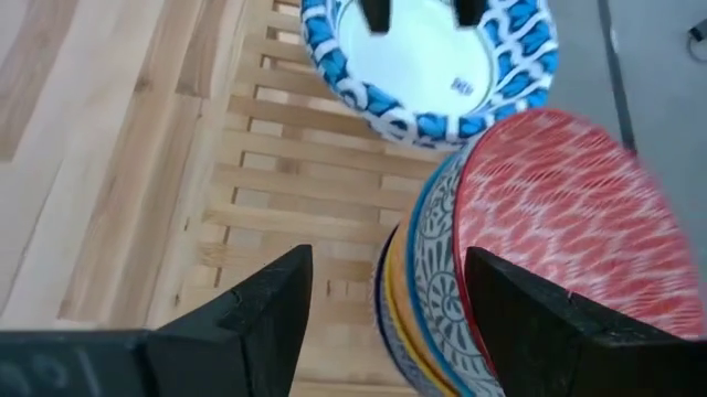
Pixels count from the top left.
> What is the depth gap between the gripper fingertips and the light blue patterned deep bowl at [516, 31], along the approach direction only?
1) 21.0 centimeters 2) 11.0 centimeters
1
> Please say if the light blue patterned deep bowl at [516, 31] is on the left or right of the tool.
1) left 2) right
2
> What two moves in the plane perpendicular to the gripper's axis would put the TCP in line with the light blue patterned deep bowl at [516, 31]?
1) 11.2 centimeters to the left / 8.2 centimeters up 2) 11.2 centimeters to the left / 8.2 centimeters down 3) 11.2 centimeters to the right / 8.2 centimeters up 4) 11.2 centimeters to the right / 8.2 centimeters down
3
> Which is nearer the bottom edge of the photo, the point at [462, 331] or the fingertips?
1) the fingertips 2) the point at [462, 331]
2
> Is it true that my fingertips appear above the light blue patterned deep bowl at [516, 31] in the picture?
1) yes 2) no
2
